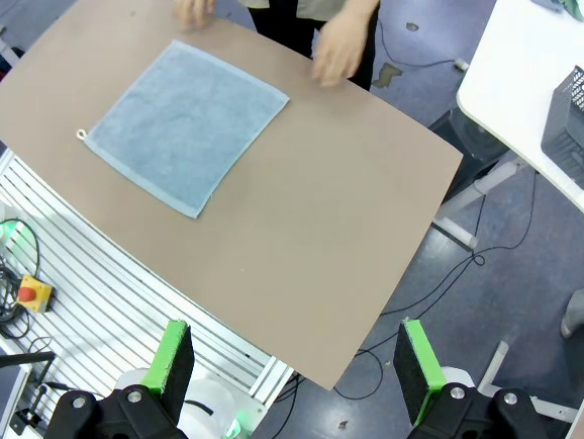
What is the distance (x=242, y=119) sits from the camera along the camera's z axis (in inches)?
30.48

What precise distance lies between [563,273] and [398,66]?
4.929 ft

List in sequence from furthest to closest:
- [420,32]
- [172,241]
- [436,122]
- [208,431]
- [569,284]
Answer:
[420,32], [569,284], [436,122], [172,241], [208,431]

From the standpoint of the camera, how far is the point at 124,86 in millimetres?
787

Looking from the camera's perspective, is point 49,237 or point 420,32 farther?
point 420,32

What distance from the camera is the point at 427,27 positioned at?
6.555 ft

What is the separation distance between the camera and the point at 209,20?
847 millimetres

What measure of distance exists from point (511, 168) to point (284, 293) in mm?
851

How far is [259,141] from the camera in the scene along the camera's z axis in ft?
2.511

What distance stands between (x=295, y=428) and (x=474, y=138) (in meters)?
1.454

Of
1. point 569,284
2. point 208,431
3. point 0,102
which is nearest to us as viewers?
point 208,431

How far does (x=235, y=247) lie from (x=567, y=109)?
0.885m

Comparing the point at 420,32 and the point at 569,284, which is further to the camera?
the point at 420,32

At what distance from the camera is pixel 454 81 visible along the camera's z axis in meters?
1.907

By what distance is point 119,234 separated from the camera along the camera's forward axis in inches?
27.55

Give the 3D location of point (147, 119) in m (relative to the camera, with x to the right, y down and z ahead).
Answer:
(-0.326, -0.227, 0.766)

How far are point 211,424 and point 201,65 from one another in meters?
0.774

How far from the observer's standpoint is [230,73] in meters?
0.805

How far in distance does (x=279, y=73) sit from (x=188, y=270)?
48.9 cm

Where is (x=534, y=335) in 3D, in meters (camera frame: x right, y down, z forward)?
(1.287, 0.597, 1.568)

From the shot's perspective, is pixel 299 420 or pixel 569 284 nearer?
pixel 299 420

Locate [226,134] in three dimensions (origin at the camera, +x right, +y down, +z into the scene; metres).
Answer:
(-0.139, -0.183, 0.764)

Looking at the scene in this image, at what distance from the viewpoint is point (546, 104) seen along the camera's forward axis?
0.863 metres
